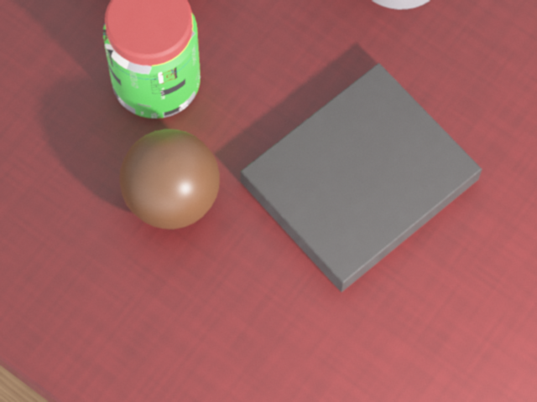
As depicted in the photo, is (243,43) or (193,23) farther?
(243,43)

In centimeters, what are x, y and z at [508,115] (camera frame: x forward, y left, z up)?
(113.4, -16.8, 6.0)

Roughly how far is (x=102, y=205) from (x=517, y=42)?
318 millimetres

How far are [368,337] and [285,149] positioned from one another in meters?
0.140

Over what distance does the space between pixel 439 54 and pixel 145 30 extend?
0.227m

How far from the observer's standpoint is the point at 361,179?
1092 millimetres

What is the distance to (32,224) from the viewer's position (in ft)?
3.611

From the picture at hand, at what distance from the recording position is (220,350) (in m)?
1.070

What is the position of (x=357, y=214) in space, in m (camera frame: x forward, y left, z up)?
(1.083, -0.060, -0.009)

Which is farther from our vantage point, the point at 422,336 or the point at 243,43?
the point at 243,43

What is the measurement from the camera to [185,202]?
1051 mm

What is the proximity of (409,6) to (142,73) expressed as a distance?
21.8 cm

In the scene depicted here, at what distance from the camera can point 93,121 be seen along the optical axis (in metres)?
1.128

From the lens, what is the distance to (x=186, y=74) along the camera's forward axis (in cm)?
108.4

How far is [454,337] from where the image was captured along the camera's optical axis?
107.6cm

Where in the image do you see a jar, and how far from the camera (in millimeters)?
[152,55], 1040 millimeters

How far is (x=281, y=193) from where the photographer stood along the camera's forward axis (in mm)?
1088
